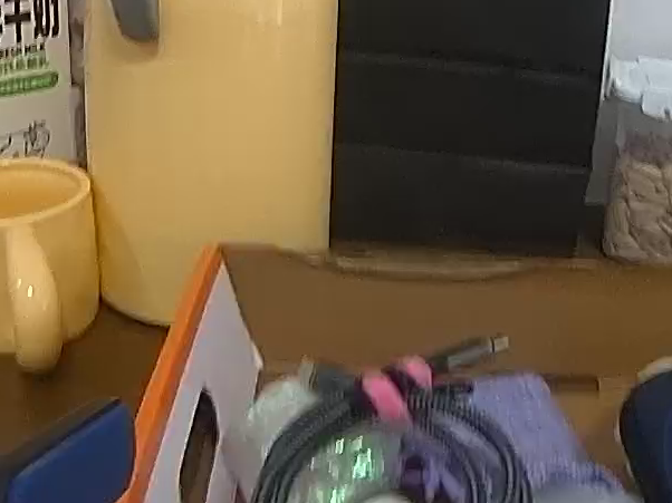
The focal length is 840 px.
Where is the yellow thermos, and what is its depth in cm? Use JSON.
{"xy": [208, 68], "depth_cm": 39.2}
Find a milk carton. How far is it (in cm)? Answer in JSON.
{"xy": [7, 35], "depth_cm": 46.6}
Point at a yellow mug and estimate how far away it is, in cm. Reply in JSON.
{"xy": [7, 258], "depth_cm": 35.4}
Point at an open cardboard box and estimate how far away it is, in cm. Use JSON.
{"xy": [520, 302], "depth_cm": 39.0}
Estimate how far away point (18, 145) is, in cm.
49.3
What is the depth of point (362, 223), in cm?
56.9
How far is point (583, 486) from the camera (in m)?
0.266
